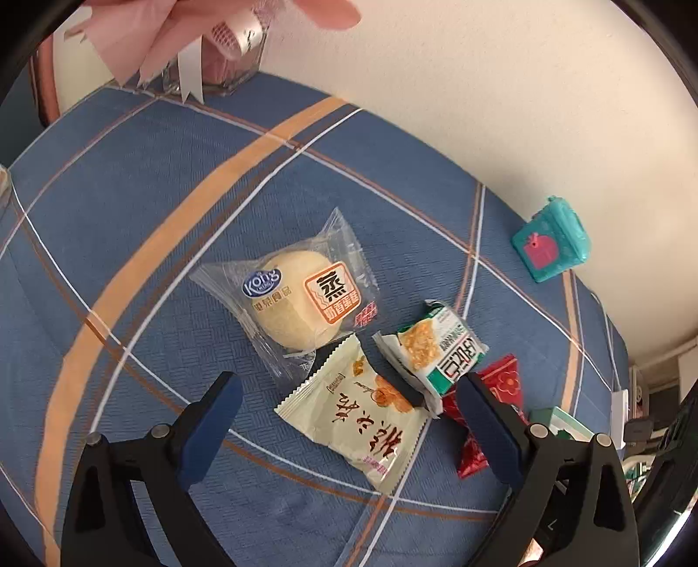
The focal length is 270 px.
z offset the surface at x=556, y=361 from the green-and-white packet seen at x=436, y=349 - 7.3 centimetres.
